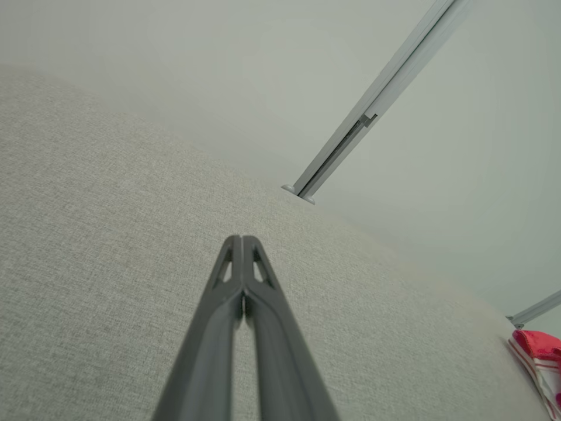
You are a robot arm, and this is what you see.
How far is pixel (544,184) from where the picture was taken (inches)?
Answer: 33.2 in
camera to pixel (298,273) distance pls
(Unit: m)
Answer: 0.302 m
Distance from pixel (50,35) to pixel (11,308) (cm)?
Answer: 74.1 cm
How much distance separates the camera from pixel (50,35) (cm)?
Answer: 59.3 cm
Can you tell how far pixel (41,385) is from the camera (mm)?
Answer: 124 mm
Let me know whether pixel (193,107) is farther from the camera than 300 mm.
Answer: yes
